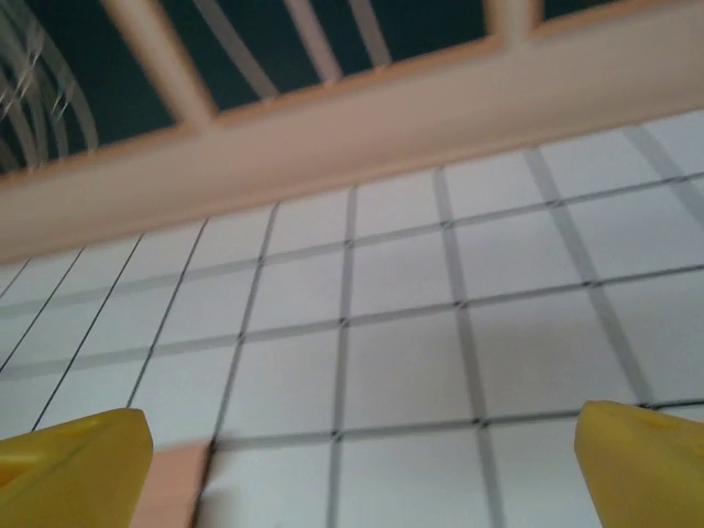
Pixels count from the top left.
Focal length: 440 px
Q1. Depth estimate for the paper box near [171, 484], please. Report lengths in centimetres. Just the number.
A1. 32.0

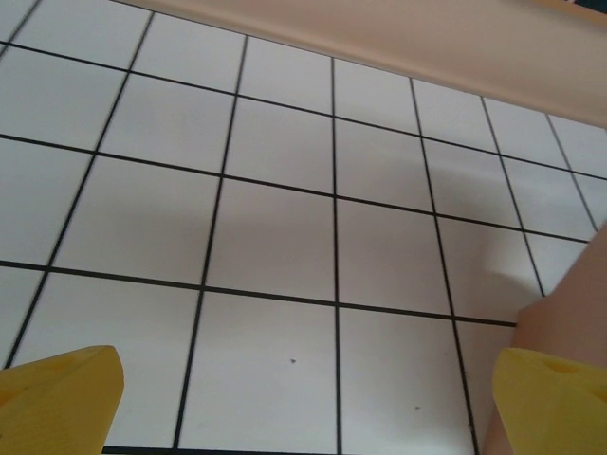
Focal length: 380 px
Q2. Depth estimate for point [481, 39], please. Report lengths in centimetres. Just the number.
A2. 44.6

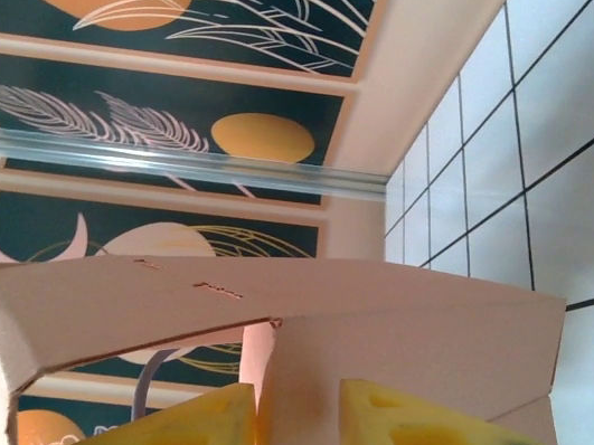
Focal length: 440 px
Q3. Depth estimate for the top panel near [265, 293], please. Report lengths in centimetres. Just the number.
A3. 12.1

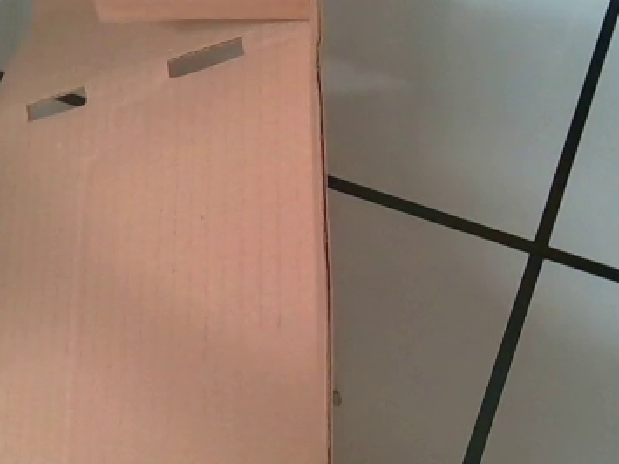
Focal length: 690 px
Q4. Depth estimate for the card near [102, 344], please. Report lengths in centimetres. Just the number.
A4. 15.7

